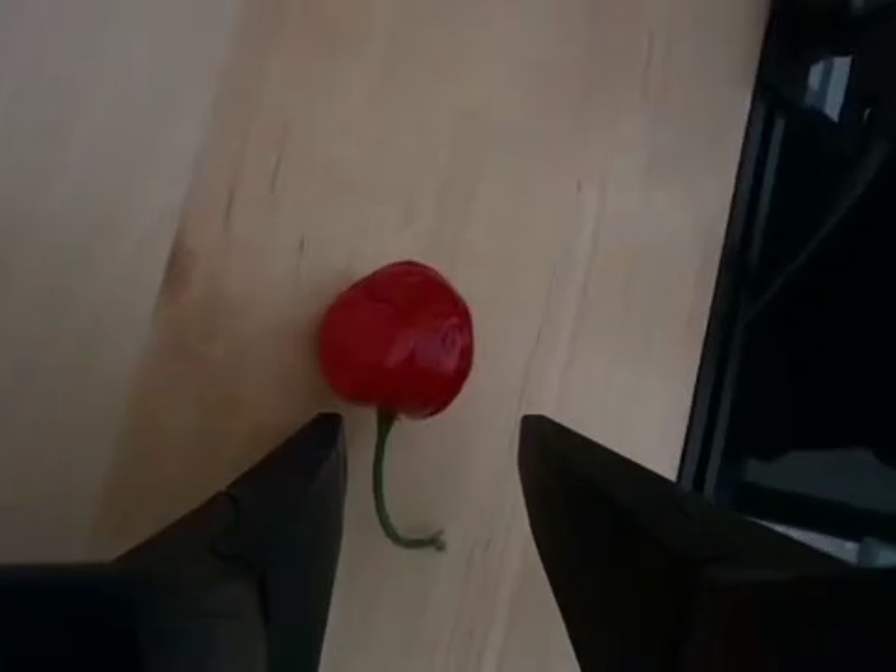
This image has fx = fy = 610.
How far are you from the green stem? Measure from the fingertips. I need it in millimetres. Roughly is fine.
10 mm

